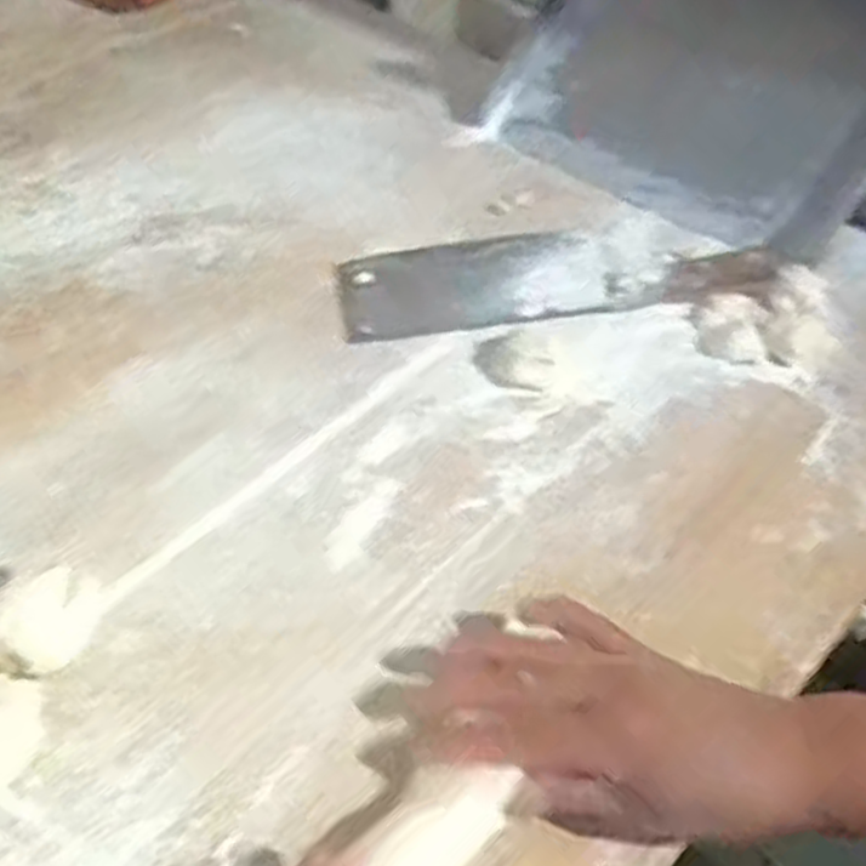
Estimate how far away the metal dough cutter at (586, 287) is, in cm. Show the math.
Edge pixels: (339, 308), (775, 255)
True size across the view ~ 30.3 cm
Size in pixels = sqrt((775 - 339)**2 + (308 - 255)**2) = 439 px
Focal length ~ 970 px
Distance = focal length * true size / size in pixels = 970 * 30.3 / 439 = 66.9 cm
